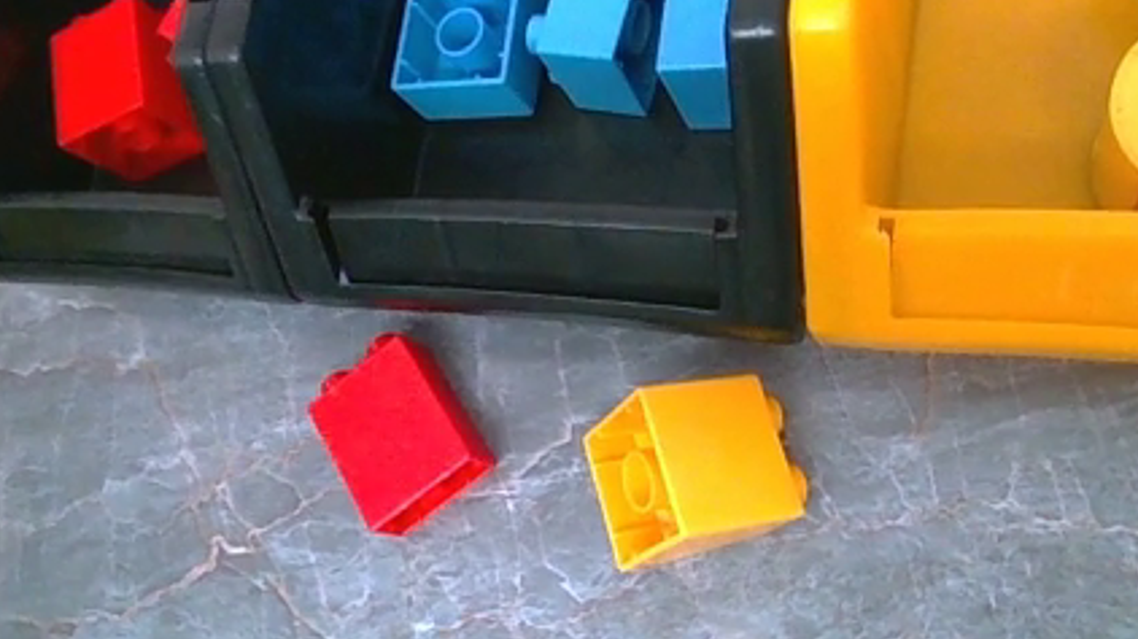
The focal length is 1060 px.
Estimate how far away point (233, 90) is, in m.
0.223
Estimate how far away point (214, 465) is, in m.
0.295
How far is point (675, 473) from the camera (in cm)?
20.8
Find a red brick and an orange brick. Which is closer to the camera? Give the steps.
Red brick: pixel (400, 432), depth ≈ 25.4 cm
Orange brick: pixel (691, 470), depth ≈ 21.0 cm
Depths: 21.0 < 25.4
Closer: orange brick
